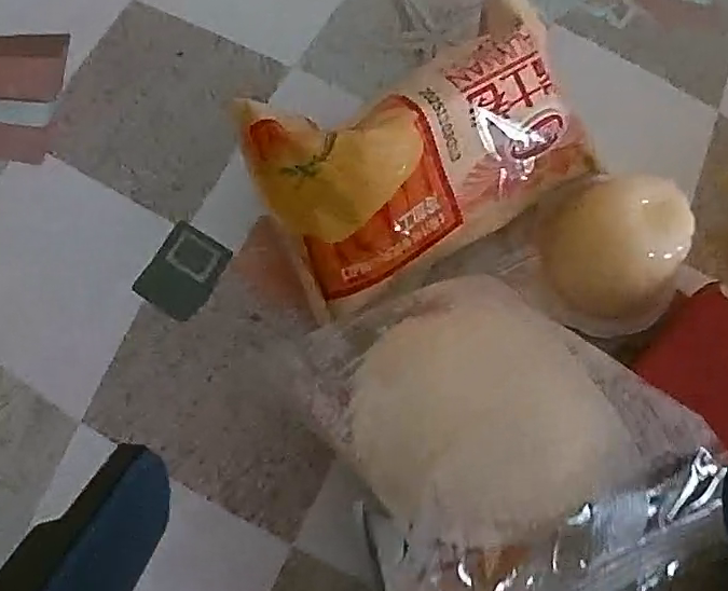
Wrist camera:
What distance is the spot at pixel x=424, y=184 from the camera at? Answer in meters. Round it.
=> 0.15 meters.
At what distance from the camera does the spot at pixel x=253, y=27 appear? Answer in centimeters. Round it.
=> 20 centimeters.
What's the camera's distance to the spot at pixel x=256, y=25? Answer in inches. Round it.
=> 8 inches.
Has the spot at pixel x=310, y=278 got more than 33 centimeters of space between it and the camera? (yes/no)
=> No.
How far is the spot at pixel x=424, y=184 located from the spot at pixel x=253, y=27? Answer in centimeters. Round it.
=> 9 centimeters.
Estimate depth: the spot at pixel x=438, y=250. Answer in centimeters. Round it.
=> 16 centimeters.
